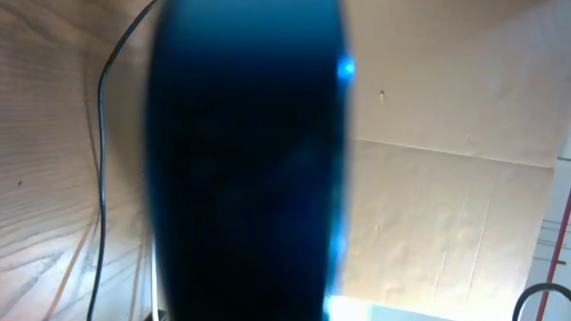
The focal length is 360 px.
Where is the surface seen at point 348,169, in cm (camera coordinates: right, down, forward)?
(15.5, 2.3, 90.9)

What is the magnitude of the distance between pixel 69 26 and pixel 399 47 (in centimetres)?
73.9

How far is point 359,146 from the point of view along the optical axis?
90.0cm

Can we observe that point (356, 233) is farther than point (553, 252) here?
No

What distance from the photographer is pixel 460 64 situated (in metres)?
0.853

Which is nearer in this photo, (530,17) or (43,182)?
(43,182)

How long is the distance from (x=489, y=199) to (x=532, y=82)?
0.931ft

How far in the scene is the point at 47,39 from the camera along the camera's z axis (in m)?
0.271

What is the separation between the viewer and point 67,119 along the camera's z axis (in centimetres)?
30.9

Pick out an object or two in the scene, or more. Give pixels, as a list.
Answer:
- phone (248,166)

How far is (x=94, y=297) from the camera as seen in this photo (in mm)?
403

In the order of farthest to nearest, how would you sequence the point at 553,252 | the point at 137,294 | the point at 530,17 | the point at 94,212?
the point at 553,252 > the point at 530,17 > the point at 137,294 > the point at 94,212

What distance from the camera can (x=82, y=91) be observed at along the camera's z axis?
327mm

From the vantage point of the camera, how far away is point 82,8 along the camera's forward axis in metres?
0.308

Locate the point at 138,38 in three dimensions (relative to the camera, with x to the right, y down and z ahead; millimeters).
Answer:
(-173, -144, 418)

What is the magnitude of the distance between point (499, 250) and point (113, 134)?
0.894 m

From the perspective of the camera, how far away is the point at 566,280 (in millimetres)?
3225

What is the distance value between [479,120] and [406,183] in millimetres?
223
